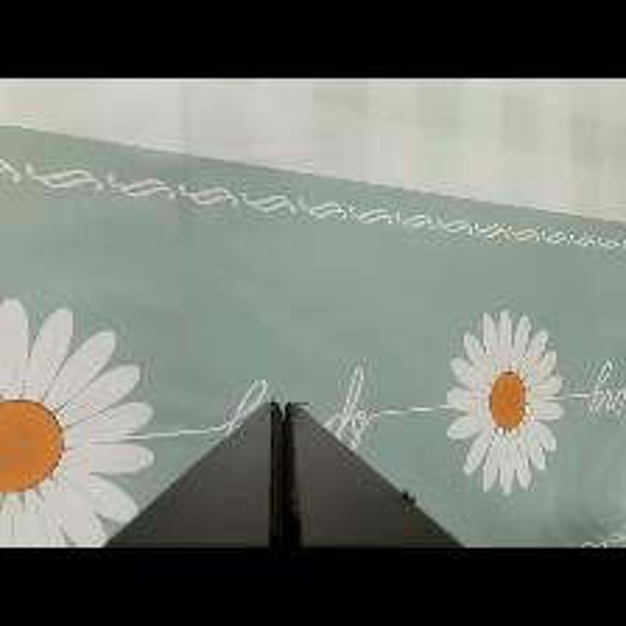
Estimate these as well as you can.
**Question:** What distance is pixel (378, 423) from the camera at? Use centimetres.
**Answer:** 39.1 cm

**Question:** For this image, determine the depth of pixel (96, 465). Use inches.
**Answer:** 11.7 in

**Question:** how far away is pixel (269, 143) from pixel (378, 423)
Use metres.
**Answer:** 0.169 m

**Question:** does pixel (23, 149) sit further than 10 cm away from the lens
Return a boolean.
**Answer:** true

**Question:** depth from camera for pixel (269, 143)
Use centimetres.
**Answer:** 35.6 cm

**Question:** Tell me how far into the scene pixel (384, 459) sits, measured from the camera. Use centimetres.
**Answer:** 39.3 cm

